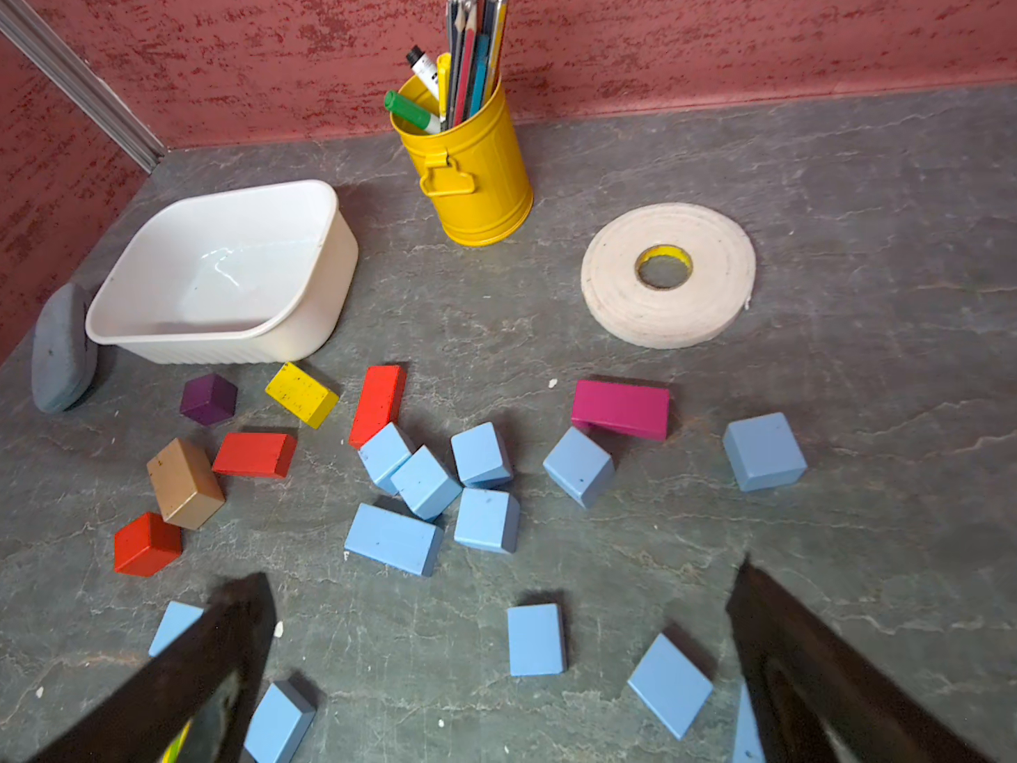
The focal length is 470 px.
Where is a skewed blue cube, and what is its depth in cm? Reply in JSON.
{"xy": [762, 447], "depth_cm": 25.7}
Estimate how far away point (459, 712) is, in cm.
26.0
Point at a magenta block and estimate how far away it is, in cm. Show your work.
Location: (618, 407)
Opposite edges: (573, 403), (668, 415)
Size in pixels = sqrt((668 - 573)**2 + (415 - 403)**2) = 96 px
True size ~ 6.0 cm
Distance from the camera = focal length * true size / size in pixels = 470 * 6.0 / 96 = 29.4 cm
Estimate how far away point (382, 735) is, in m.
0.264
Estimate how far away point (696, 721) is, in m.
0.231
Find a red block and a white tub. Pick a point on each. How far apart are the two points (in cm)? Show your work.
Red block: at (150, 538), depth ~ 33.7 cm
White tub: at (228, 282), depth ~ 50.6 cm
Offset in the image plane ~ 19.4 cm
Depth offset = 50.6 - 33.7 = 16.9 cm
Straight-line distance = sqrt(offset in the image plane**2 + depth offset**2) = sqrt(19.4**2 + 16.9**2) = 25.7 cm
